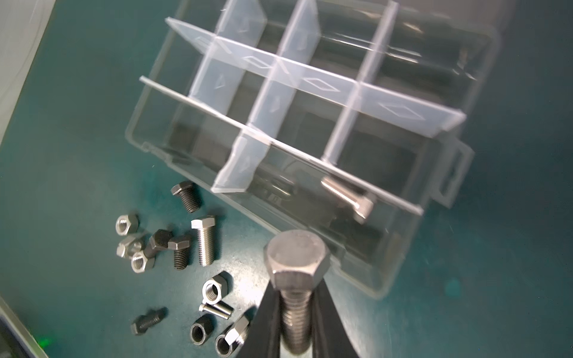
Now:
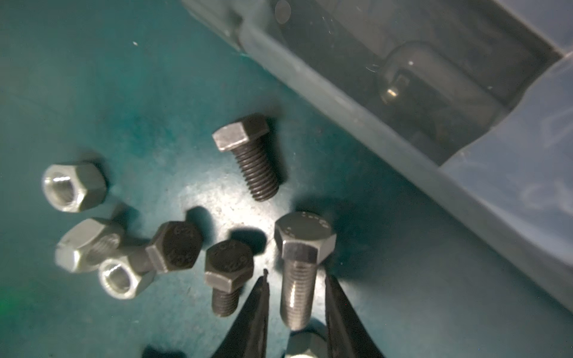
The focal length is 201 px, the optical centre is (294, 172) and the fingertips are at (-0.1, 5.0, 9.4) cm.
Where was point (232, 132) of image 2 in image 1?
[176, 187]
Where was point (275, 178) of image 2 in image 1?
[195, 203]
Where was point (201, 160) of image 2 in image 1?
[173, 204]
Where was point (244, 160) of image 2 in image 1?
[182, 197]
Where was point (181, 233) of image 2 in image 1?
[163, 233]
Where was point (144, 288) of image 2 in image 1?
[148, 267]
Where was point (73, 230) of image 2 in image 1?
[124, 240]
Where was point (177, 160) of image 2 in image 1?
[165, 206]
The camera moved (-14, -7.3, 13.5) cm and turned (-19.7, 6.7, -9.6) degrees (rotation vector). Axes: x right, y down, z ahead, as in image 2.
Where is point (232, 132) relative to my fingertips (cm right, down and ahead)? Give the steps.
In image 1: (176, 187)
Lens distortion: small
With the camera's turn undone = (176, 187) rotated by (19.7, -6.7, 9.6) degrees = (139, 90)
Disparity in x = 139 - 232 = -93 px
Pixels from centre = 139 - 294 = -155 px
Depth = (focal length * move right - pixels from centre * move ahead) / disparity = (201 * (-14) - (-155) * 13.5) / (-93) = (-2814 - (-2092.5)) / (-93) = -721.5 / (-93) = 7.8 cm
Right of the camera = (x - centre x) * depth / focal length = (232 - 294) * 7.8 / 201 = -2.4 cm
Down from the camera = (y - centre y) * depth / focal length = (132 - 172) * 7.8 / 201 = -1.6 cm
Offset = (right, down, depth) - fingertips = (-2.4, -1.6, 7.8) - (-0.1, 5.0, 9.4) = (-2.3, -6.6, -1.6) cm
Between the fingers? no
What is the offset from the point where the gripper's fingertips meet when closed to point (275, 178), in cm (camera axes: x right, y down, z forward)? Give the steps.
In image 1: (195, 203)
Lens distortion: small
With the camera's turn undone = (195, 203) rotated by (19.7, -6.7, 9.6) degrees = (163, 112)
Disparity in x = 163 - 275 = -112 px
Pixels from centre = 163 - 294 = -131 px
Depth = (focal length * move right - pixels from centre * move ahead) / disparity = (201 * (-14) - (-131) * 13.5) / (-112) = (-2814 - (-1768.5)) / (-112) = -1045.5 / (-112) = 9.3 cm
Right of the camera = (x - centre x) * depth / focal length = (275 - 294) * 9.3 / 201 = -0.9 cm
Down from the camera = (y - centre y) * depth / focal length = (178 - 172) * 9.3 / 201 = 0.3 cm
Offset = (right, down, depth) - fingertips = (-0.9, 0.3, 9.3) - (-0.1, 5.0, 9.4) = (-0.8, -4.7, -0.1) cm
Between the fingers? no
